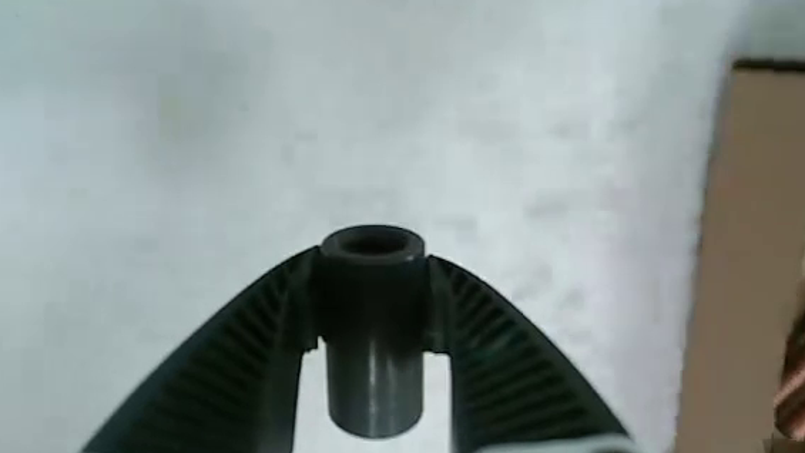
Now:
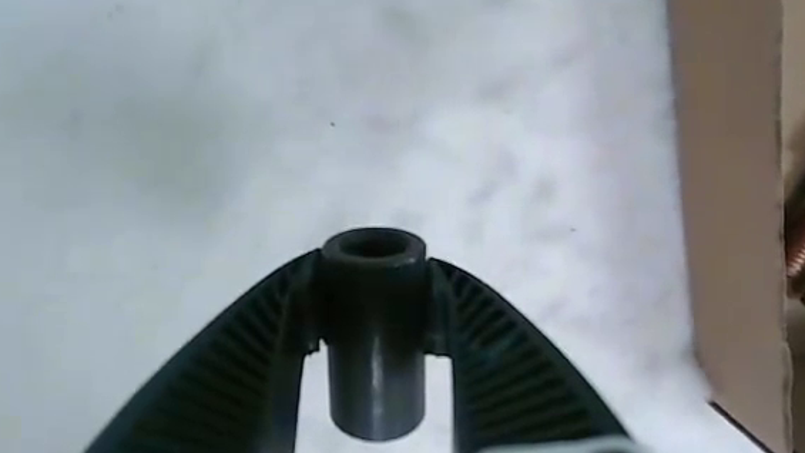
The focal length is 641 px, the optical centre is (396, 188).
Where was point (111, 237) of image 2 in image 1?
[181, 303]
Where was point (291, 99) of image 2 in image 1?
[370, 205]
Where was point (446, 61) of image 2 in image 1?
[516, 195]
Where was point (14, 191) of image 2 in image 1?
[102, 248]
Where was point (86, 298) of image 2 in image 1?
[145, 354]
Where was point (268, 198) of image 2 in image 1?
hidden
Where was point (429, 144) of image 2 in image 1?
[485, 265]
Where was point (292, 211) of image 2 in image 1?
hidden
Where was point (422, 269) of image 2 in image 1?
on the gripper
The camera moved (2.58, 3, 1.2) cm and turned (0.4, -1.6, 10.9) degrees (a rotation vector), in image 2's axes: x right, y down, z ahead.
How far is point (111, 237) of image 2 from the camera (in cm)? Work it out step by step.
Same point in image 1: (181, 303)
Lens distortion: small
Corrected for the turn = (181, 303) rotated by (-0.4, 1.6, -10.9) degrees = (226, 343)
Disparity in x = 226 - 111 = 115 px
Pixels from centre = 226 - 396 = -170 px
Depth = (focal length · move right - pixels from centre · move ahead) / disparity = (641 · 2.58 - (-170) · 1.2) / 115 = (1653.78 - (-204)) / 115 = 1857.78 / 115 = 16.2 cm
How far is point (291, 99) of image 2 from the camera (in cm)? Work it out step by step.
Same point in image 1: (370, 205)
Lens distortion: small
Corrected for the turn = (370, 205) rotated by (-0.4, 1.6, -10.9) degrees = (392, 212)
Disparity in y = 212 - 99 = 113 px
Pixels from centre = 212 - 188 = 24 px
Depth = (focal length · move down - pixels from centre · move ahead) / disparity = (641 · 3 - 24 · 1.2) / 113 = (1923 - 28.8) / 113 = 1894.2 / 113 = 16.8 cm
